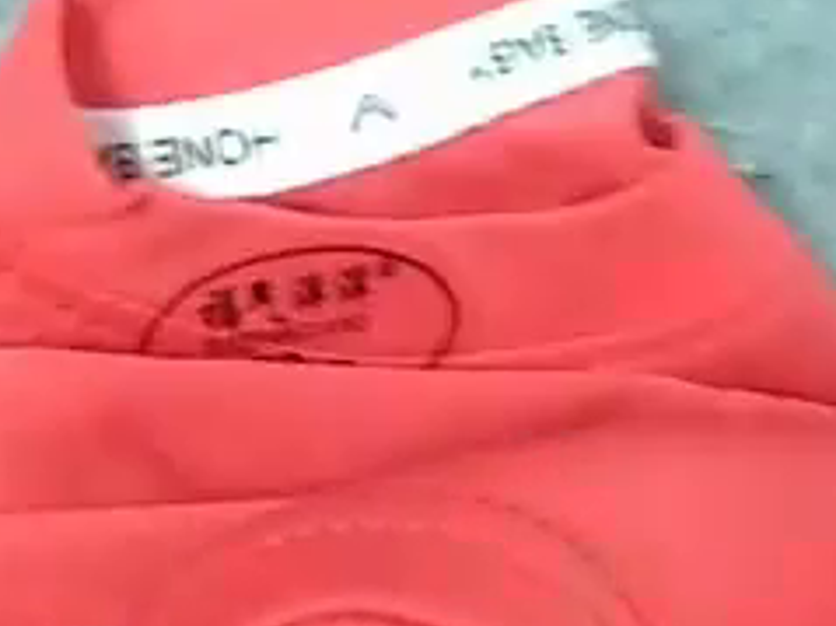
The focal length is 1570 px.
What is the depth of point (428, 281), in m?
0.151
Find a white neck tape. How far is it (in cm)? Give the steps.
Pixel: (365, 117)
Edges: (113, 172), (642, 27)
Span in the image = √((642 − 113)² + (172 − 27)²) = 549 px
True span ≈ 5.5 cm
Distance from the camera = focal length × true span / span in the image = 1570 × 5.5 / 549 = 15.7 cm
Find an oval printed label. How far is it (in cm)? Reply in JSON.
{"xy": [302, 309], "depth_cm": 15.0}
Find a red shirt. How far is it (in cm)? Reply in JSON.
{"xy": [505, 470], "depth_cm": 13.6}
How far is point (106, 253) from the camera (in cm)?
14.5
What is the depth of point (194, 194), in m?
0.145
